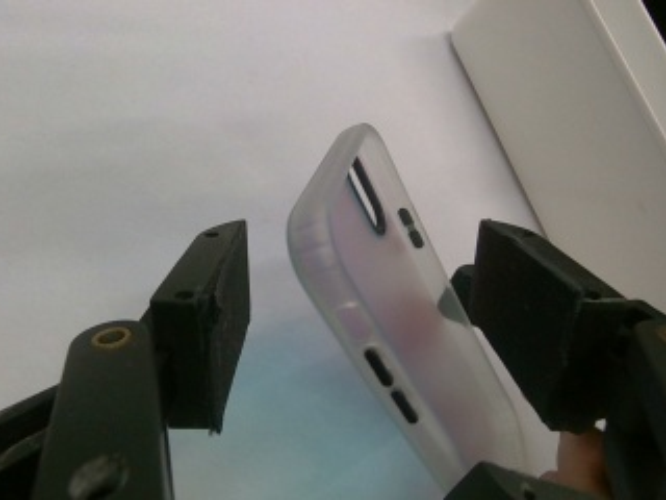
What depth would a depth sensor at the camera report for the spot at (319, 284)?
Roughly 3.9 inches.
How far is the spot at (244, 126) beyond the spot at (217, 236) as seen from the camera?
Roughly 5.0 inches.
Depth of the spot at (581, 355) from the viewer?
Roughly 3.2 inches.
